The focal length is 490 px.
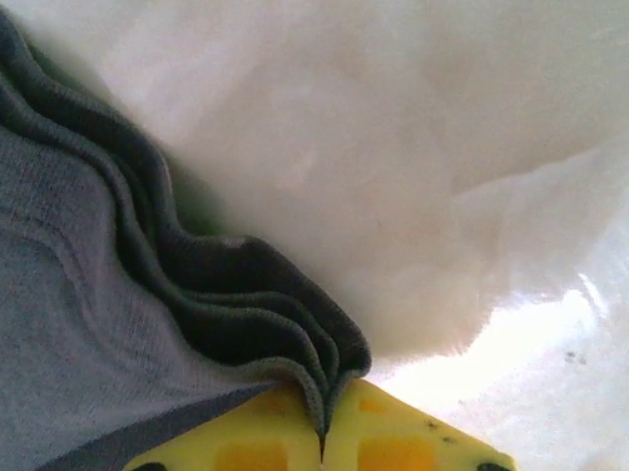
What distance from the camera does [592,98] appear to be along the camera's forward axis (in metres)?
0.072

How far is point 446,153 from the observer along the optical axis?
80 mm

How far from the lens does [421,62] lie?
7.5 cm

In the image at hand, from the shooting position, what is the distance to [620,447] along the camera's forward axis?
0.096m

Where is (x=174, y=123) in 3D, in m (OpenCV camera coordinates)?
(-0.025, -0.020, 0.089)

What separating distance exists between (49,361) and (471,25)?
108 mm

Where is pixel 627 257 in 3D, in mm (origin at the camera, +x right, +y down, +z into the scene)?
(52, 4, 80)

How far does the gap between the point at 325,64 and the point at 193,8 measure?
24mm

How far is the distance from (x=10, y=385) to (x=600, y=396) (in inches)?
5.07

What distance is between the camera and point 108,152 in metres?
0.093

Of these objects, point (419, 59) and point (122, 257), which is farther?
point (122, 257)

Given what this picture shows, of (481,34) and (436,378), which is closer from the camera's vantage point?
(481,34)

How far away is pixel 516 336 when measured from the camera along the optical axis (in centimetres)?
9.1

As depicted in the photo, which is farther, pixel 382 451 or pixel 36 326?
pixel 36 326

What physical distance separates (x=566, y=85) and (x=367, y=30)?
0.101ft

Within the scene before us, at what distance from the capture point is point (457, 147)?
79 millimetres

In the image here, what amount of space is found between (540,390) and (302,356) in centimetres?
4.7

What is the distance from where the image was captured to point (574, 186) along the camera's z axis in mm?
77

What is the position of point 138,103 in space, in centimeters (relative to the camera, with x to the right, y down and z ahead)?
(-3.2, -2.4, 8.9)

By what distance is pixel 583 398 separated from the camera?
0.307 ft

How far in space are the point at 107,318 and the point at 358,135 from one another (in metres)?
0.061
